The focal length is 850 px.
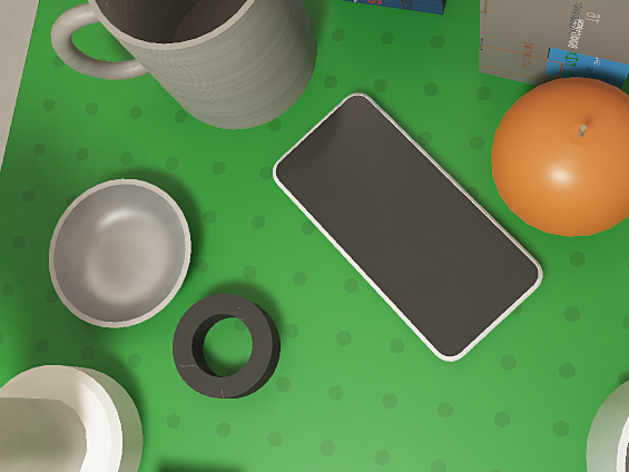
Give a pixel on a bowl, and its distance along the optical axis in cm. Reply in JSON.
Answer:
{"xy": [119, 253], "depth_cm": 46.8}

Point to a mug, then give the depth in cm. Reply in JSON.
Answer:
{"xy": [188, 6], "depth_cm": 48.6}

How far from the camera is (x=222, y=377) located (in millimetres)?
429

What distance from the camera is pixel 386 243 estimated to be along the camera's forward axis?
43.8cm

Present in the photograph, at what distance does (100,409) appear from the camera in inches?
16.55

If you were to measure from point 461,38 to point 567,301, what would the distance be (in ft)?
0.50

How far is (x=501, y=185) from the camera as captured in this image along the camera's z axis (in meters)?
0.40

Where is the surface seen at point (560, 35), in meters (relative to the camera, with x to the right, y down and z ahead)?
(0.110, -0.090, 0.382)

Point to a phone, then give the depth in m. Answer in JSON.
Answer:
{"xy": [408, 226], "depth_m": 0.437}

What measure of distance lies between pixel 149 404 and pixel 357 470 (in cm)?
11.5

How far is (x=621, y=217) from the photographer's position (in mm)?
387

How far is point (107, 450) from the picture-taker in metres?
0.42

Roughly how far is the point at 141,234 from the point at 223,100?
3.62 inches

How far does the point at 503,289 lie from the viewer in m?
0.42

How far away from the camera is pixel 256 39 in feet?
1.27

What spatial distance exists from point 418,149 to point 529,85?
2.70 inches

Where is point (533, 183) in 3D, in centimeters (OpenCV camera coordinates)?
(9.7, -2.4, 37.9)
